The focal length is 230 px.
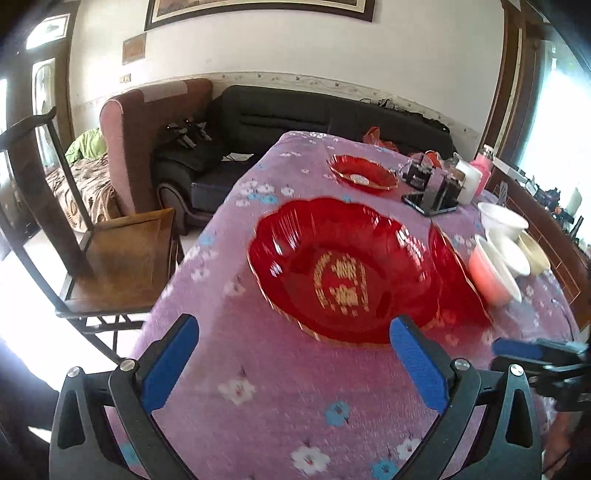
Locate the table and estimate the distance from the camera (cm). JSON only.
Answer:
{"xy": [259, 388], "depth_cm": 14.9}

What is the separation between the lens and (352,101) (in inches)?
50.92

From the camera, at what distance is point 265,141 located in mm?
1404

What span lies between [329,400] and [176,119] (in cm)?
148.8

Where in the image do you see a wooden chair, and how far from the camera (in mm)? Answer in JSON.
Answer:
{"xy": [122, 259], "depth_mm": 553}

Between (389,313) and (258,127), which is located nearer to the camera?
(389,313)

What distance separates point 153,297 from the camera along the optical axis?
48.4 centimetres

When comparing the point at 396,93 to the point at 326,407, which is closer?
the point at 326,407

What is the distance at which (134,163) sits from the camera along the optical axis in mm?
912

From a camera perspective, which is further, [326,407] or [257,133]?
[257,133]

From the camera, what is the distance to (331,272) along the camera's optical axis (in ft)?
0.834

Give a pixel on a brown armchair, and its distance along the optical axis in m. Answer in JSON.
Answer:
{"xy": [129, 148], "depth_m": 0.833}

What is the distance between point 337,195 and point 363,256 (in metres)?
0.157

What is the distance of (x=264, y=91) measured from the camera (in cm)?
130.2

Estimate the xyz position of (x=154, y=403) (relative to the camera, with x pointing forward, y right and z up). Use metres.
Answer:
(0.053, -0.048, -0.053)

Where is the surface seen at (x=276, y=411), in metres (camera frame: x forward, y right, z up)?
(0.137, -0.014, -0.120)

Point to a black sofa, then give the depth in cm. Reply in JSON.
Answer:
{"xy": [296, 115], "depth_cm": 134.5}

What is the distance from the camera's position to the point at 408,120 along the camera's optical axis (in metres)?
1.273

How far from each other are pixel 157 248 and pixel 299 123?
1.229 meters

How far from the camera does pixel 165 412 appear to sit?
4.56 inches

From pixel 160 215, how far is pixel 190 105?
0.952 metres
